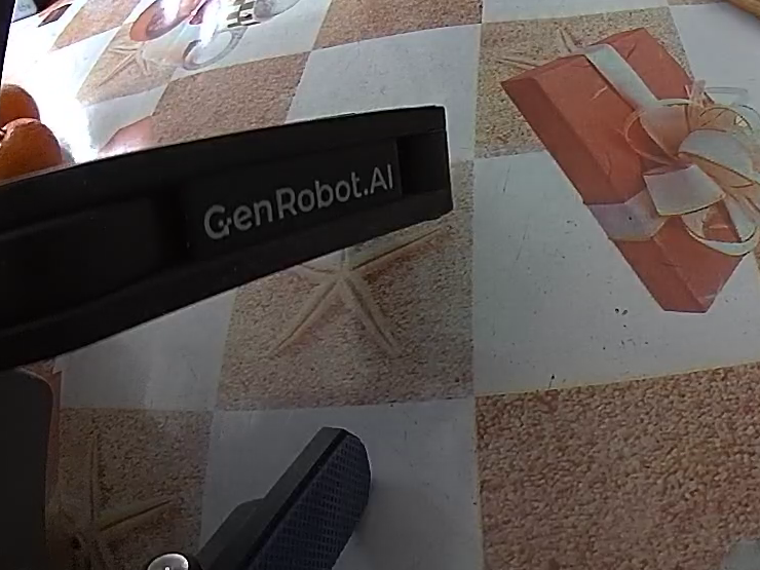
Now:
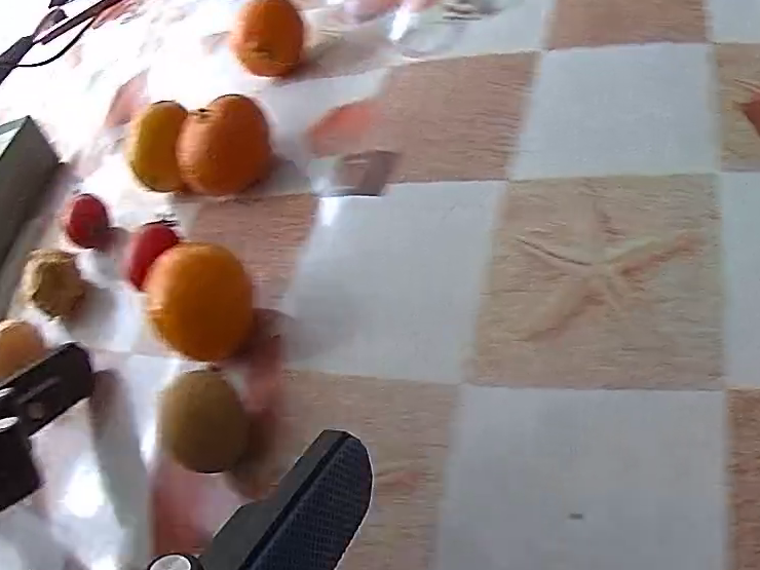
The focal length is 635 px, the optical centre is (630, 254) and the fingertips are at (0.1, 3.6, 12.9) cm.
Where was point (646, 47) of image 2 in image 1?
[415, 35]
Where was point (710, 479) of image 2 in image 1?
[461, 498]
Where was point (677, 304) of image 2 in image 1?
[425, 306]
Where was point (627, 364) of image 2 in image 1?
[371, 375]
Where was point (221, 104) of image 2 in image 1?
[20, 131]
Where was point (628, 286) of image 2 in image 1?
[374, 290]
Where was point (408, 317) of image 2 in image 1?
[167, 343]
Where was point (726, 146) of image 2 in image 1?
[485, 129]
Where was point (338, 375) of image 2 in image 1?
[105, 409]
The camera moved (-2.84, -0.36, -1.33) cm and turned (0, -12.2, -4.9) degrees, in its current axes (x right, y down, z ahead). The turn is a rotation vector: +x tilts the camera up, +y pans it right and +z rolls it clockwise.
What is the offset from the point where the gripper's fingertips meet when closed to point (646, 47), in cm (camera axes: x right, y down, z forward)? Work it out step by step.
Same point in image 1: (415, 35)
Lens distortion: too large to triangulate
Depth ≈ 21.9 cm
Right of the camera ≈ 0.6 cm
Down from the camera ≈ -7.4 cm
From the fingertips = (right, down, depth) - fingertips = (0.6, -7.4, 21.9) - (0.1, 3.6, 12.9) = (0.5, -11.0, 9.0) cm
Is that point where the fingertips would close? no
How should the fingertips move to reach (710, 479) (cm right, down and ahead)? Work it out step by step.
Same point in image 1: (461, 498)
Lens distortion: too large to triangulate
Depth ≈ 12.7 cm
Right of the camera ≈ 1.7 cm
Down from the camera ≈ 4.7 cm
From the fingertips = (right, down, depth) - fingertips = (1.7, 4.7, 12.7) - (0.1, 3.6, 12.9) = (1.6, 1.1, -0.2) cm
Is that point where the fingertips would close? yes
